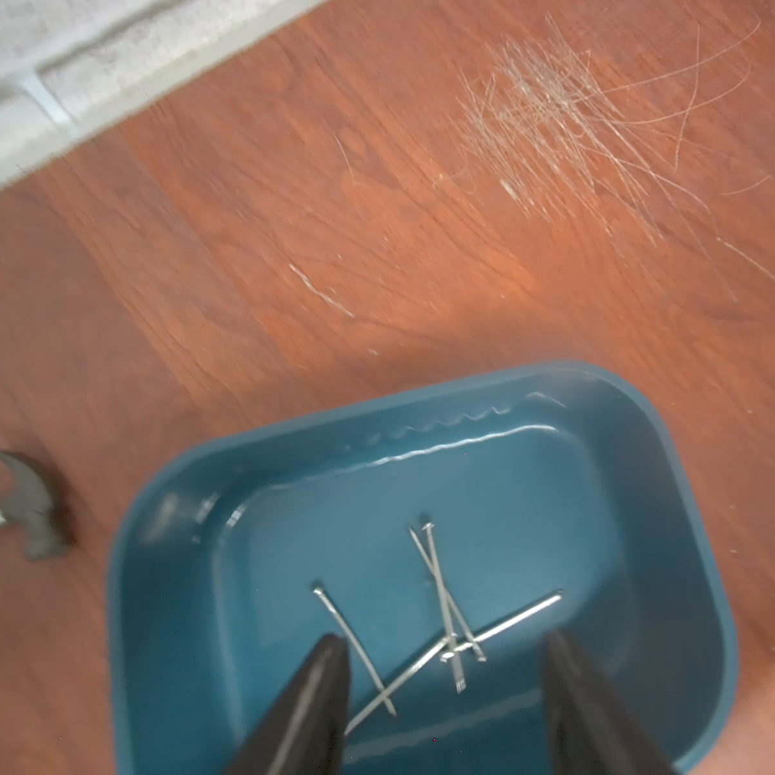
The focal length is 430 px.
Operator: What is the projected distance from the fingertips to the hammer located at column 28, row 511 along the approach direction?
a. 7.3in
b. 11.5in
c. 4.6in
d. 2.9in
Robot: c
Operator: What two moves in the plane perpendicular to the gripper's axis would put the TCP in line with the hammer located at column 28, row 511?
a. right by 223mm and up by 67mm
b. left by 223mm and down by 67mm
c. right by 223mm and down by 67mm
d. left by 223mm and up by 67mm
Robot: b
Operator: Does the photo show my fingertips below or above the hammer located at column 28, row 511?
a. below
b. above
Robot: a
